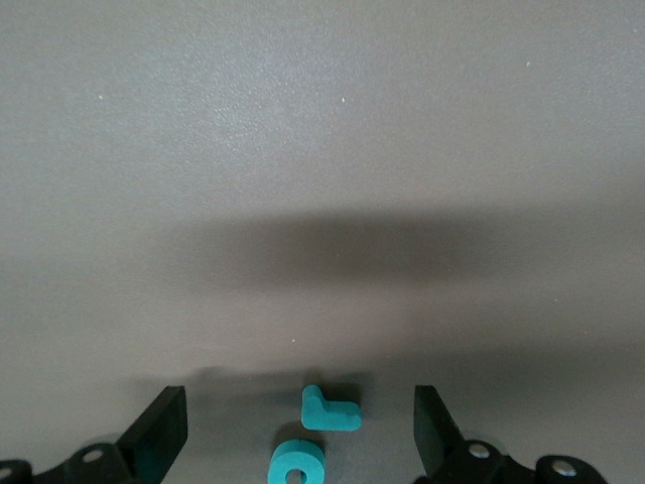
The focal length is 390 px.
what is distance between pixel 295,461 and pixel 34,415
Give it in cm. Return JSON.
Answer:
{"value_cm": 11.5}
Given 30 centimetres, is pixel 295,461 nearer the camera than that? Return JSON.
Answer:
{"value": true}
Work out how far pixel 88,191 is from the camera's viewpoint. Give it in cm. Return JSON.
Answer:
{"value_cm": 15.2}
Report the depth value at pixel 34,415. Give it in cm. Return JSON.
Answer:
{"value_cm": 16.8}
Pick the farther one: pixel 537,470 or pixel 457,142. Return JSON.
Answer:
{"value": "pixel 457,142"}
